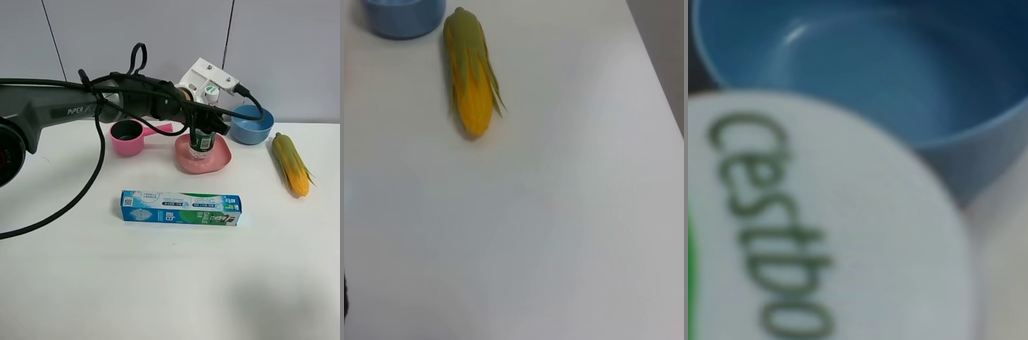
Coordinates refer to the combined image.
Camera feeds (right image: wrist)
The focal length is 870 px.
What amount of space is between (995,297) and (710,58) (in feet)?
0.340

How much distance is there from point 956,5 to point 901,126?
45mm

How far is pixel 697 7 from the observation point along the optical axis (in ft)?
0.785

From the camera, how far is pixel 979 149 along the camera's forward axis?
8.75 inches

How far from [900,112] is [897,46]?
0.027 m

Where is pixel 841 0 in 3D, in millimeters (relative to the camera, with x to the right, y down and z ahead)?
(-6, -57, 297)

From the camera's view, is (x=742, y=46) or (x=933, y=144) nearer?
(x=933, y=144)

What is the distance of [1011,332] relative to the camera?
9.67 inches

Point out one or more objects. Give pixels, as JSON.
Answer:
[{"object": "green-and-white cap", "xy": [737, 313]}]

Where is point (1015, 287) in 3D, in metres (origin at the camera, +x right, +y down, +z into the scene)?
(0.044, 0.033, 0.254)

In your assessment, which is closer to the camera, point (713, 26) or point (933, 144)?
point (933, 144)

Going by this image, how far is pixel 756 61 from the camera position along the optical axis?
0.284 m

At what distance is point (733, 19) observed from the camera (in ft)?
0.877

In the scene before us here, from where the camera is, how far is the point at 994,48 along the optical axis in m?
0.287

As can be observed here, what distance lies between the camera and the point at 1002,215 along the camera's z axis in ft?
0.877

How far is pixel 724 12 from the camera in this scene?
0.261m
